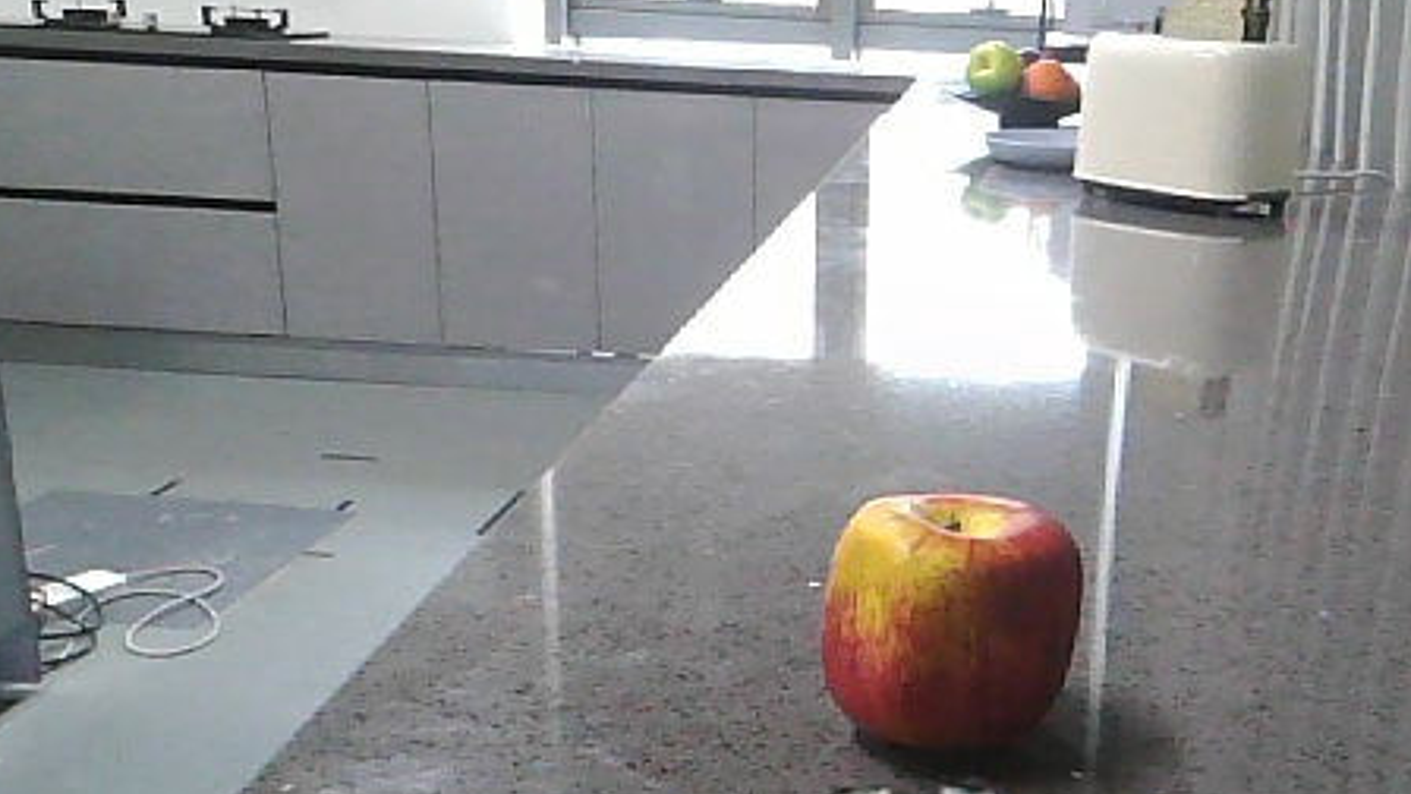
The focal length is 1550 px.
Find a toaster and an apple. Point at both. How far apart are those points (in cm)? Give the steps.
Toaster: pixel (1185, 115), depth ~ 162.5 cm
Apple: pixel (952, 622), depth ~ 41.1 cm
Gap across the image ~ 51.5 cm
Depth gap = 162.5 - 41.1 = 121.4 cm
Distance = sqrt(gap across the image**2 + depth gap**2) = sqrt(51.5**2 + 121.4**2) = 131.9 cm
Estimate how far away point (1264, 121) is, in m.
1.609
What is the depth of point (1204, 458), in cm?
74.6
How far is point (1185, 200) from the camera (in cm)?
167.5
